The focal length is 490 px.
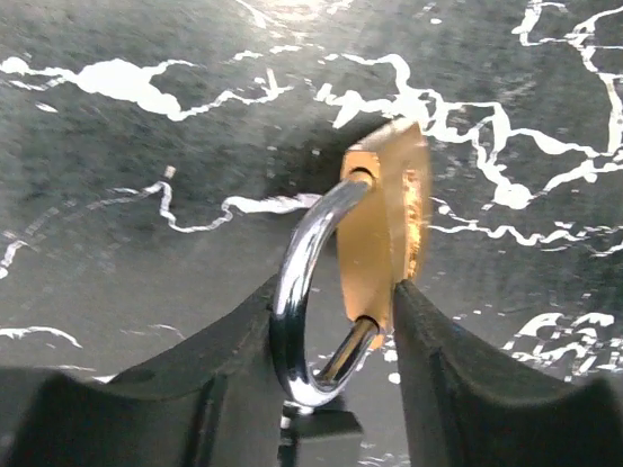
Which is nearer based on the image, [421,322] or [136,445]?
[136,445]

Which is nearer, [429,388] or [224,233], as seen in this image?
[429,388]

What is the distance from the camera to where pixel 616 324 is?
11.53 inches

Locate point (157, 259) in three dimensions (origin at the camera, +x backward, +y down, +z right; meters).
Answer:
(-0.166, 0.009, -0.051)

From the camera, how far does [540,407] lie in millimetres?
41

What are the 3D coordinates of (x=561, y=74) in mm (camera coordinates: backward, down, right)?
(-198, -68, 106)

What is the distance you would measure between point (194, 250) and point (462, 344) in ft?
0.35

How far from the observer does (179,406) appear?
0.05 meters

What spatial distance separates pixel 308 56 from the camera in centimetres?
15.7

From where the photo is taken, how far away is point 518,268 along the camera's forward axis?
0.24 metres

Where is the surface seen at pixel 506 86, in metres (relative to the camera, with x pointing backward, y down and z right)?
(-0.190, -0.060, 0.079)

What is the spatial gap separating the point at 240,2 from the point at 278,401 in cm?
11.2

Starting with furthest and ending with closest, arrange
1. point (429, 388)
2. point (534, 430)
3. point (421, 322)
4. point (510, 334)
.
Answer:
1. point (510, 334)
2. point (421, 322)
3. point (429, 388)
4. point (534, 430)

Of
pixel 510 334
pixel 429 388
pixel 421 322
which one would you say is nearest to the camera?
pixel 429 388

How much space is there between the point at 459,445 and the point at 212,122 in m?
0.12

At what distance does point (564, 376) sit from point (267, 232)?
22.9 cm

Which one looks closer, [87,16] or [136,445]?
[136,445]

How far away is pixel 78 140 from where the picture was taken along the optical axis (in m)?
0.14

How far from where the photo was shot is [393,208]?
153 millimetres

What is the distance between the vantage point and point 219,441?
0.07 meters

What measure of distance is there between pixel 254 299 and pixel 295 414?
11.6 cm

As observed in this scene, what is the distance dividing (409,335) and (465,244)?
0.12 meters

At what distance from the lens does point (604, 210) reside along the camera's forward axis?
244mm
